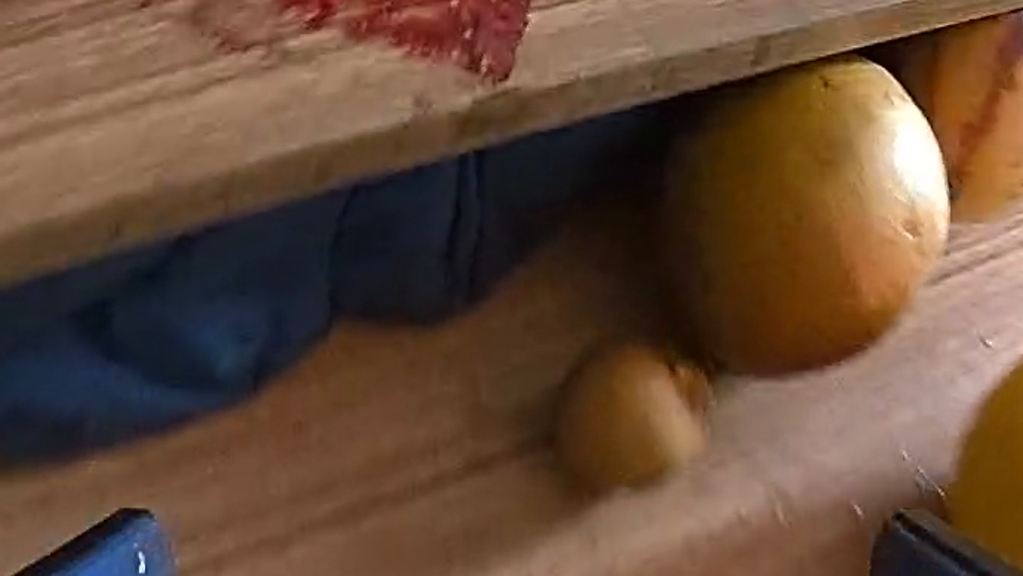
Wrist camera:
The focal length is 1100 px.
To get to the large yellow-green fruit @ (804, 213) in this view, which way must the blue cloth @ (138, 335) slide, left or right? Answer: Right.
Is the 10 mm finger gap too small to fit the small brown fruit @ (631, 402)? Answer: Yes.
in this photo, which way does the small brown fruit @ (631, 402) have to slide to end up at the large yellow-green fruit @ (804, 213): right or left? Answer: Right.
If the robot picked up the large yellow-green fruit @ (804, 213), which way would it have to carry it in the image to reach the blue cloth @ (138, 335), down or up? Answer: Down.
